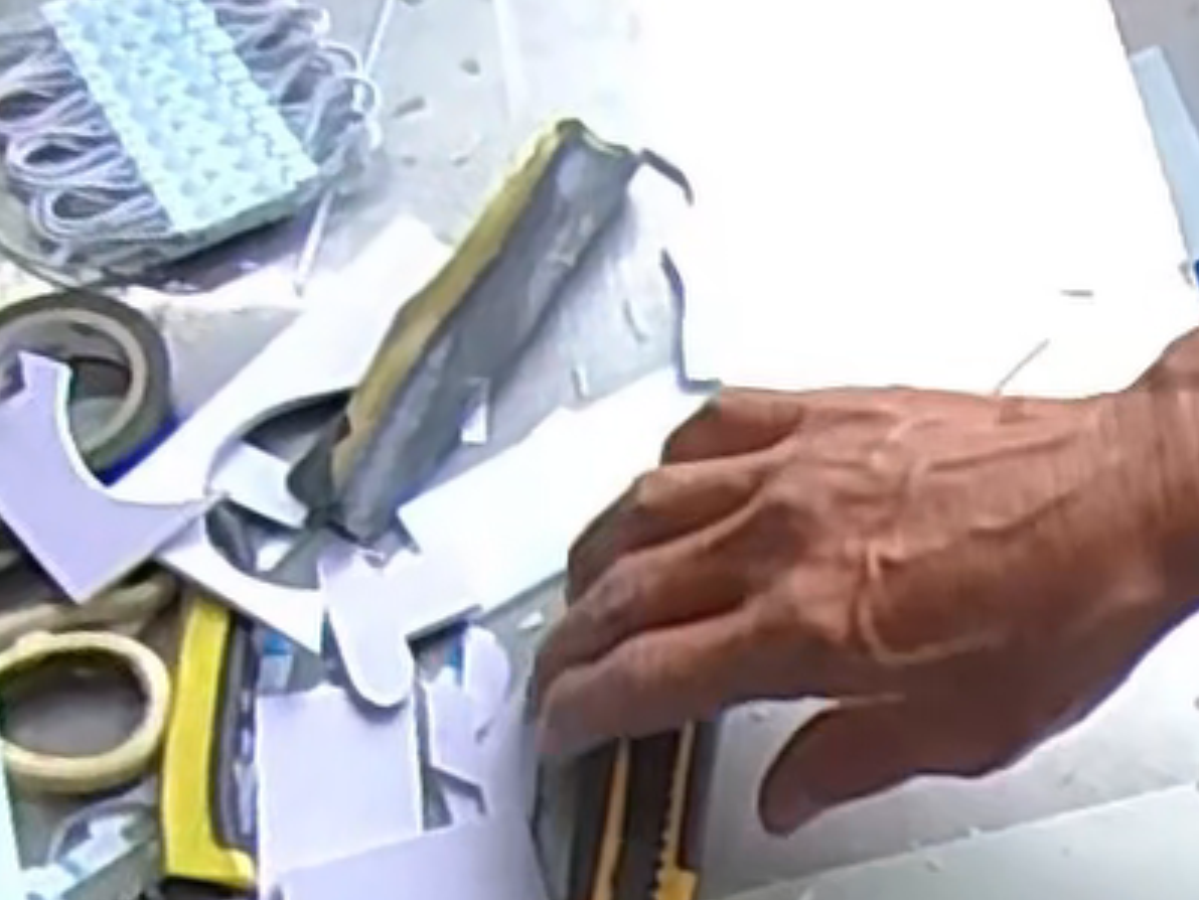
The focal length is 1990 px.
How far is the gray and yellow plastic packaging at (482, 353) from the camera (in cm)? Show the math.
Edges: (600, 136), (321, 530)
True span: about 13.1 cm
Span in the image = sqrt((600 - 321)^2 + (530 - 136)^2) = 483 px
Depth = focal length * true span / span in the image = 1990 * 13.1 / 483 = 54.0 cm
